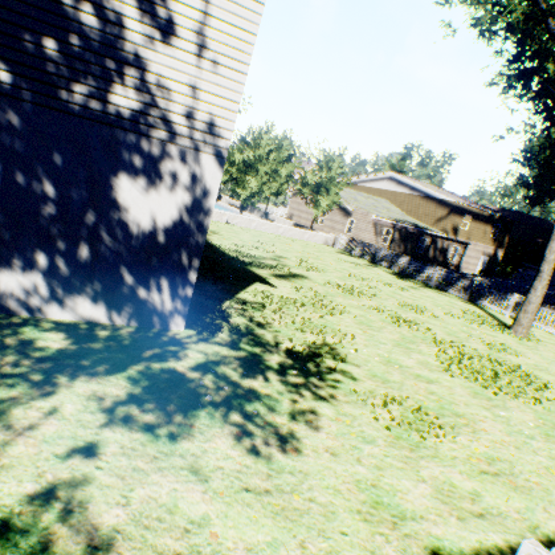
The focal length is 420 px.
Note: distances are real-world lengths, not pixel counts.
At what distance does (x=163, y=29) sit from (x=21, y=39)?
7.14ft

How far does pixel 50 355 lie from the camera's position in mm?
5977

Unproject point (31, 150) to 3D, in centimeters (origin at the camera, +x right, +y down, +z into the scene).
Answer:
(-393, -203, 627)

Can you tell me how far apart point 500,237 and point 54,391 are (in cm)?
5473

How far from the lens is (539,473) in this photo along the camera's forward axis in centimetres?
734

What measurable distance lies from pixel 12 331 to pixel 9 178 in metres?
2.45

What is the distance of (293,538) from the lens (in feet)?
13.9

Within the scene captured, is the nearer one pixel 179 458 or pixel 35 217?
pixel 179 458

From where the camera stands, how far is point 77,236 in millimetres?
6990

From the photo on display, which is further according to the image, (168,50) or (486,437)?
(486,437)

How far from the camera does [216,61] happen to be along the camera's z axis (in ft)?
23.8

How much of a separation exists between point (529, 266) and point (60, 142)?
7124 cm

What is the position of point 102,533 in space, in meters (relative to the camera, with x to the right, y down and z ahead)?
(-1.52, 2.21, 3.52)

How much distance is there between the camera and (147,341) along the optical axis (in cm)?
752

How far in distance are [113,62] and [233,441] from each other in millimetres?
6020

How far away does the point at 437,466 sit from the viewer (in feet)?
21.3

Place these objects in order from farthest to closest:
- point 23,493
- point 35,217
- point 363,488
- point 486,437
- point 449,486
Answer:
1. point 486,437
2. point 35,217
3. point 449,486
4. point 363,488
5. point 23,493

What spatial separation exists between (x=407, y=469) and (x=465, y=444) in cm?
189

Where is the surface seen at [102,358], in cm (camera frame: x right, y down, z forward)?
(-277, 128, 640)

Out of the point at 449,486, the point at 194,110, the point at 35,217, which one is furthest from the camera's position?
the point at 194,110

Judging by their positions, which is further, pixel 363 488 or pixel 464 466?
pixel 464 466

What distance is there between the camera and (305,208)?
5189 cm

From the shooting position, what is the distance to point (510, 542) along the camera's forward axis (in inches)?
211
